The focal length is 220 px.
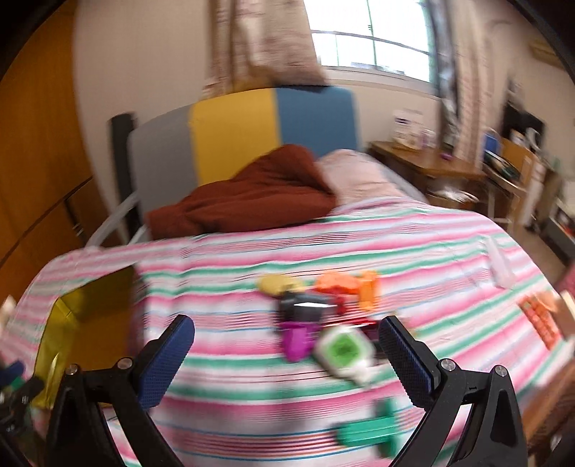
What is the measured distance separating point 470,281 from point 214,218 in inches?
21.93

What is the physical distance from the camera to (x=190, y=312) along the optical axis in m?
0.317

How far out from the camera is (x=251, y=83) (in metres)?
0.813

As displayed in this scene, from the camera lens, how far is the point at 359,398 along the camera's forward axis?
0.203 meters

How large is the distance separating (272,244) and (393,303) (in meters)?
0.254

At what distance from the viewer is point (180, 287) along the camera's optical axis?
14.47 inches

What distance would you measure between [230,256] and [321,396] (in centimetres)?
30.1

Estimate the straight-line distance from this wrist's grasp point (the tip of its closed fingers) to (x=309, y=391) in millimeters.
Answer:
157

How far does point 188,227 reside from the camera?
50.0 cm

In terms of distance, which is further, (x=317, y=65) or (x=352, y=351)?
(x=317, y=65)

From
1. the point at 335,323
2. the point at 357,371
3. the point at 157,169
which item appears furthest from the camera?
the point at 157,169

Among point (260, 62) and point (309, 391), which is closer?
point (309, 391)

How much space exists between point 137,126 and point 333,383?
144.0cm

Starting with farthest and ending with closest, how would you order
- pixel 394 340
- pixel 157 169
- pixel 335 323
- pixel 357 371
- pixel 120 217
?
pixel 157 169, pixel 120 217, pixel 335 323, pixel 357 371, pixel 394 340

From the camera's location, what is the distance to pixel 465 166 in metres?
0.851

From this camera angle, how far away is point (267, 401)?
0.210 meters

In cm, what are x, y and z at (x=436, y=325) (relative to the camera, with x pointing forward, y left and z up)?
(26.1, -22.4, -11.1)

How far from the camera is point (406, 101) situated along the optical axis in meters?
1.011

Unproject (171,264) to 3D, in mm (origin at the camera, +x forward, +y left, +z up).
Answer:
(421, 241, -28)

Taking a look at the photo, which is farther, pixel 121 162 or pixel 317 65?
pixel 121 162

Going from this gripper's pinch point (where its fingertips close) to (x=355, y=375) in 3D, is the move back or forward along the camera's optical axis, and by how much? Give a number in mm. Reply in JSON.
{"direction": "forward", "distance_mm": 81}

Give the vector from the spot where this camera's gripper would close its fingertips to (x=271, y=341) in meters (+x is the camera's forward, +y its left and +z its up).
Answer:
(0.148, 0.021, -0.083)

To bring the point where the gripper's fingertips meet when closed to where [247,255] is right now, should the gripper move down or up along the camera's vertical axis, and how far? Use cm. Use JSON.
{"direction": "up", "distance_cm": 2.8}

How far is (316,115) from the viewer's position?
83.9cm

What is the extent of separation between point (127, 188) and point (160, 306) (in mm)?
1011

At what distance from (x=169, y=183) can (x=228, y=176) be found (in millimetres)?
295

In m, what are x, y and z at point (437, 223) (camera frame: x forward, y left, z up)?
(0.461, -0.381, 0.070)
